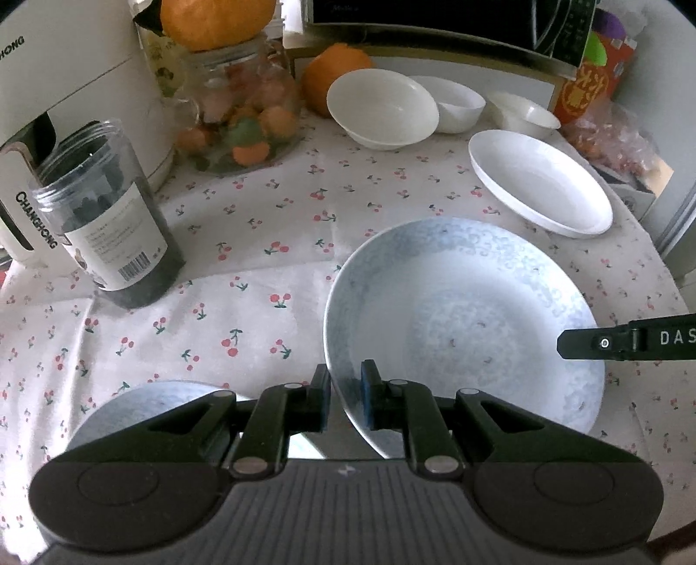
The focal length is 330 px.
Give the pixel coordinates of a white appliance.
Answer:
(65, 87)

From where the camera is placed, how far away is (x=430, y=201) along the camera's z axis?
269 millimetres

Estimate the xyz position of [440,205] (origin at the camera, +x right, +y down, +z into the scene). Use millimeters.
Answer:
(85, -78, 268)

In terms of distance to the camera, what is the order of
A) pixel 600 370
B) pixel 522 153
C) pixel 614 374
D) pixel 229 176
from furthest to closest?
pixel 522 153 > pixel 229 176 > pixel 614 374 > pixel 600 370

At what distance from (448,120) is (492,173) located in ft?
0.262

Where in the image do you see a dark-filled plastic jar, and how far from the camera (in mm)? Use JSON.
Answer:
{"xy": [113, 217], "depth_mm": 145}

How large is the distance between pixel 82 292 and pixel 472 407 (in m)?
0.288

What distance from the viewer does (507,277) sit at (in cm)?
21.0

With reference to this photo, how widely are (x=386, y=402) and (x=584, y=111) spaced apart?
886 millimetres

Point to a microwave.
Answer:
(435,21)

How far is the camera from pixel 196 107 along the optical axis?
220 mm

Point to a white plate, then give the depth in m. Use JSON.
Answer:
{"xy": [540, 183], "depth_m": 0.306}

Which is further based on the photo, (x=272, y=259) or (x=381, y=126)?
(x=381, y=126)

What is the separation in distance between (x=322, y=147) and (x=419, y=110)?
11.3 centimetres

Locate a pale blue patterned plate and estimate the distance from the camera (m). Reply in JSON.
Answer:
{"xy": [470, 321], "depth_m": 0.193}

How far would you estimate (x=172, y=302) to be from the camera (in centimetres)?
20.2

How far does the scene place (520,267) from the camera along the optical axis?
0.677ft

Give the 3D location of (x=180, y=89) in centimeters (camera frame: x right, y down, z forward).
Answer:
(-15.1, -19.0, 22.6)

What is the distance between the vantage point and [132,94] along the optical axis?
18.8cm

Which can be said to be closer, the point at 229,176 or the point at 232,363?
the point at 232,363

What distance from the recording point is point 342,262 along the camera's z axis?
0.732ft

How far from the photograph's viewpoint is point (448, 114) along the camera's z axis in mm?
307
